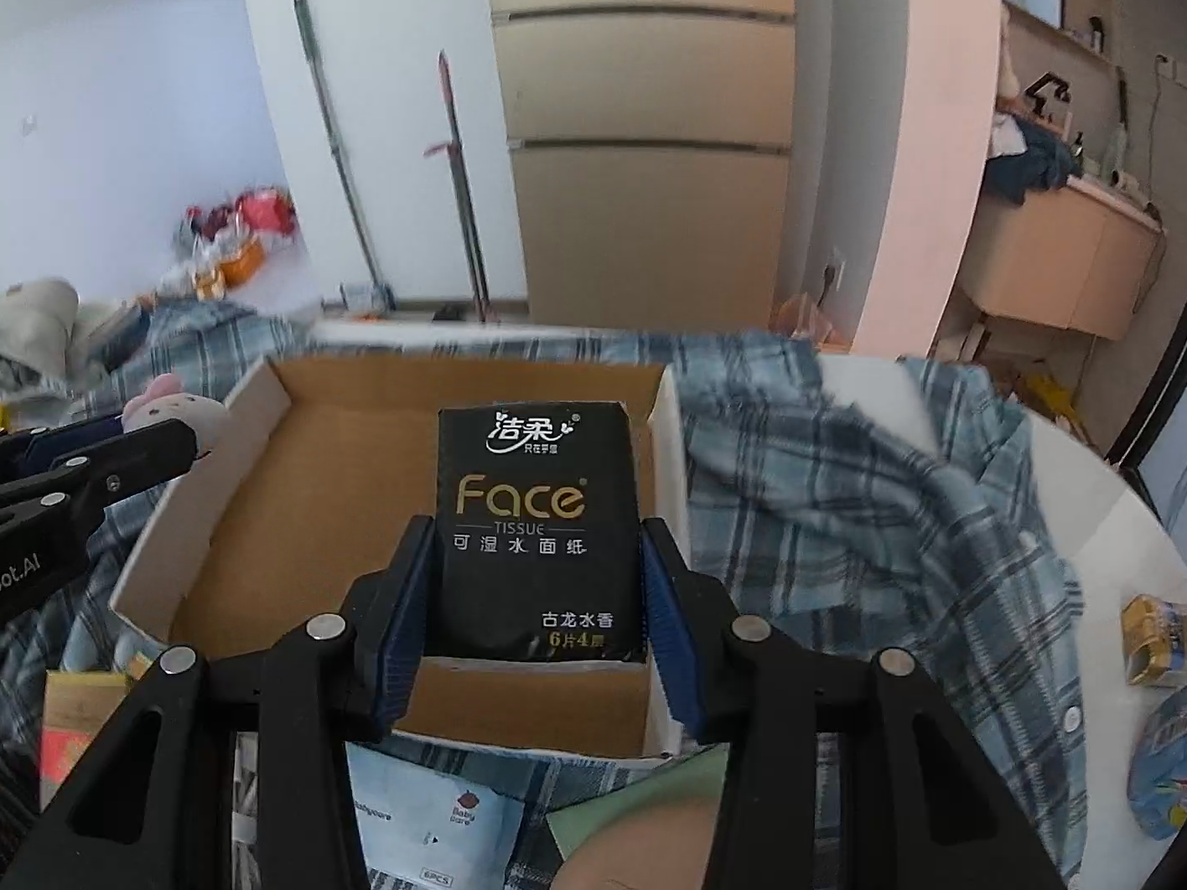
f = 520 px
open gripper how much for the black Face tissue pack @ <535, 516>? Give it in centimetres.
Around 4.4 centimetres across.

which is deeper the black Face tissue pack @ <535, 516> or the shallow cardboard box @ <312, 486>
The shallow cardboard box is further away.

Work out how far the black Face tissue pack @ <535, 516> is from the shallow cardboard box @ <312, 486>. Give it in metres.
Somewhere around 0.197 metres.

